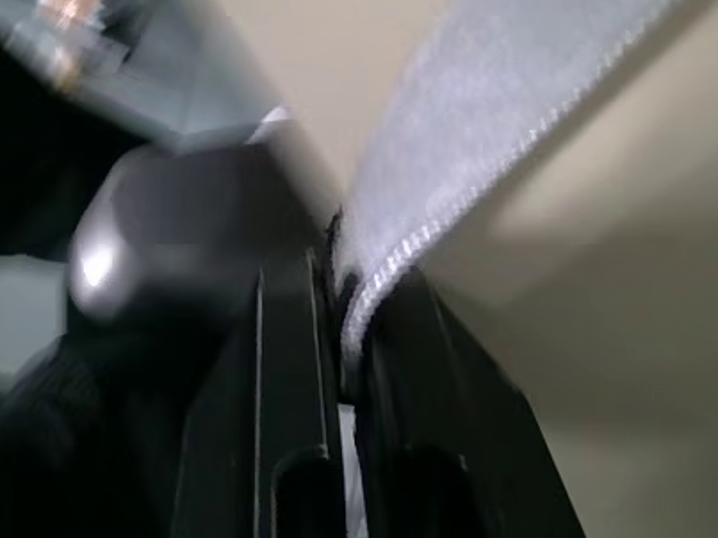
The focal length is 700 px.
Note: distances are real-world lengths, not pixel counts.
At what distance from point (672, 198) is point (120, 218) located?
0.265m

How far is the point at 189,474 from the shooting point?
2.48 inches

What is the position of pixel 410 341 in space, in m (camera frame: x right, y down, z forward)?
(0.005, 0.008, 0.075)

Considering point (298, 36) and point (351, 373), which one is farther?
point (298, 36)

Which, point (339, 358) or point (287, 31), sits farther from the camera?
point (287, 31)

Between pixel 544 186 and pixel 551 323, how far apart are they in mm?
17

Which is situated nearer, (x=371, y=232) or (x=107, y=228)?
(x=371, y=232)

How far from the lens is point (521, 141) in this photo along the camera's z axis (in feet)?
0.276

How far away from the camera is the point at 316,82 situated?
0.121 metres

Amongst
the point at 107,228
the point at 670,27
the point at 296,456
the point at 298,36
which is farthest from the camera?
the point at 107,228

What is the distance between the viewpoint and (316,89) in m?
0.120

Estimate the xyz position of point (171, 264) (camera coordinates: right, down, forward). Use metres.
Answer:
(-0.083, -0.002, 0.303)

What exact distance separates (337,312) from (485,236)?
0.021 m

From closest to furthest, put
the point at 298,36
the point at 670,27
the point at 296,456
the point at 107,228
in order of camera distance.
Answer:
1. the point at 296,456
2. the point at 670,27
3. the point at 298,36
4. the point at 107,228

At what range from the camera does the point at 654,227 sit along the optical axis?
3.41 inches

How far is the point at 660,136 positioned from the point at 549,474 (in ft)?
0.142

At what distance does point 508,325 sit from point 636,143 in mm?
27

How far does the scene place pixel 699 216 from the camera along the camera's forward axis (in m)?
0.085

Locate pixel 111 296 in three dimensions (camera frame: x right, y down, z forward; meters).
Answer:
(-0.113, 0.013, 0.308)

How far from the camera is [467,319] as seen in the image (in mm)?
92

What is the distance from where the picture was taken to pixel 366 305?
0.081 meters

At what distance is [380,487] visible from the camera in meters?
0.068
